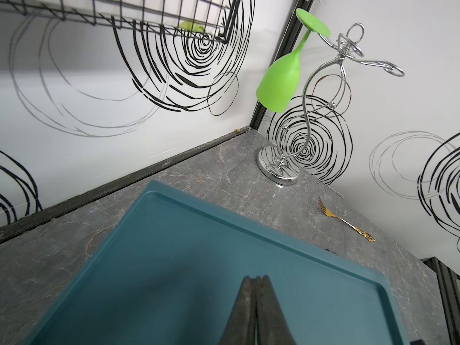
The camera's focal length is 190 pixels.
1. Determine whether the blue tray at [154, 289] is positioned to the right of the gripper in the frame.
no
